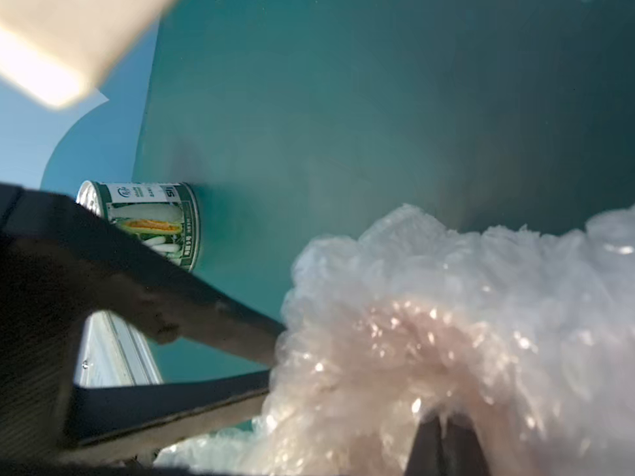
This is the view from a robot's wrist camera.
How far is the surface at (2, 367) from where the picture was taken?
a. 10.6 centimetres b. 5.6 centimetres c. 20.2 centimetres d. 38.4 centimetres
a.
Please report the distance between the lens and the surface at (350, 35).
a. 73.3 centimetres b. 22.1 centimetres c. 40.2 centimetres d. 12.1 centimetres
b.
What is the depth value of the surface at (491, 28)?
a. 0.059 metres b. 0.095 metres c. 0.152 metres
c.
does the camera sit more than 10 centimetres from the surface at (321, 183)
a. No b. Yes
b.
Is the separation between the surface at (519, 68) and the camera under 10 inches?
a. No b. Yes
b.
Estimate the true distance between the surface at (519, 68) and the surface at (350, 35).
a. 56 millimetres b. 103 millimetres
b.
